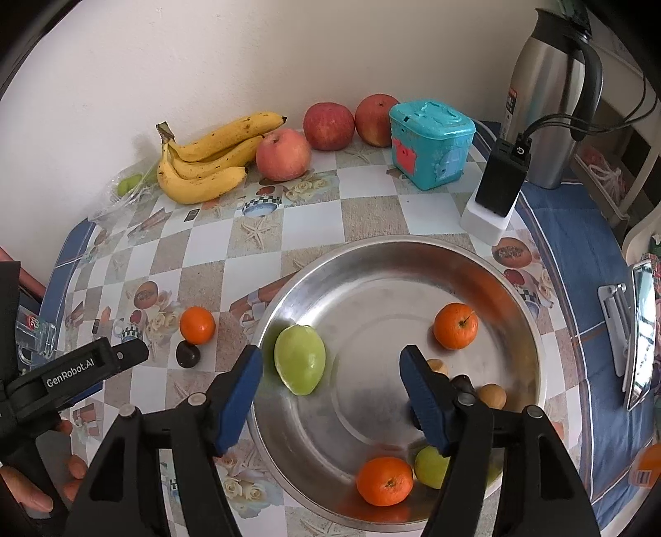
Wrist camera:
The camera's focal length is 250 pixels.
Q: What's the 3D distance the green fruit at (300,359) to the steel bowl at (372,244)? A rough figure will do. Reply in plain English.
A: The steel bowl lies at a distance from the green fruit of about 4 in.
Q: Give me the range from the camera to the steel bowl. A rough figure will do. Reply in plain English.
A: Along the camera's viewing axis, the steel bowl is 8 in out.
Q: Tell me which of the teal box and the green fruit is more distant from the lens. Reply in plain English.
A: Checking the teal box against the green fruit, the farther from the camera turns out to be the teal box.
